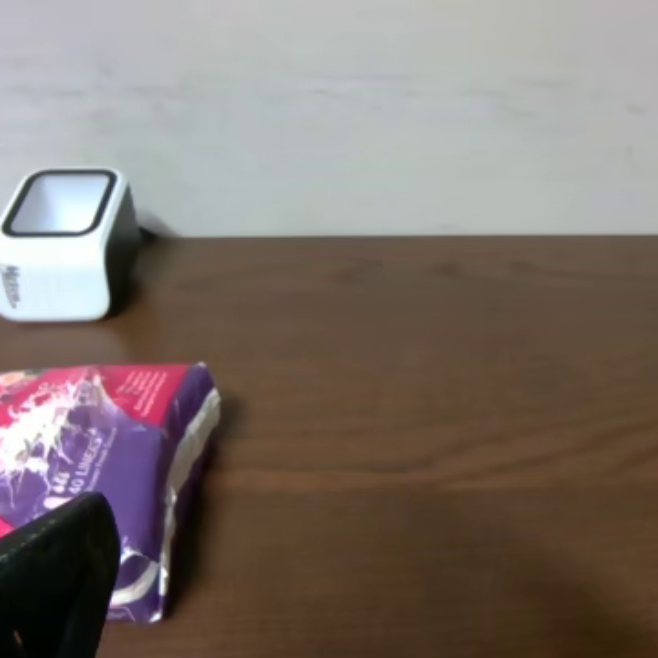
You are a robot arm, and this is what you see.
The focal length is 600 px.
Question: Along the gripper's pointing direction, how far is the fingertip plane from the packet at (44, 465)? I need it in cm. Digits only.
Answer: 12.4

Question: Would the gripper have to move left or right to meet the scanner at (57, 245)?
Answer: left

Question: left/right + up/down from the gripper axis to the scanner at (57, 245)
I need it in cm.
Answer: left: 25.4, then down: 5.3

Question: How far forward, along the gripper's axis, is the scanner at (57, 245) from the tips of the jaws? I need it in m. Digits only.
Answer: 0.338

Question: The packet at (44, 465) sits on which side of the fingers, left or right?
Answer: left

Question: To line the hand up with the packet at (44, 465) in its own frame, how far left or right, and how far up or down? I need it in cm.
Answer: left: 15.0, then down: 8.2

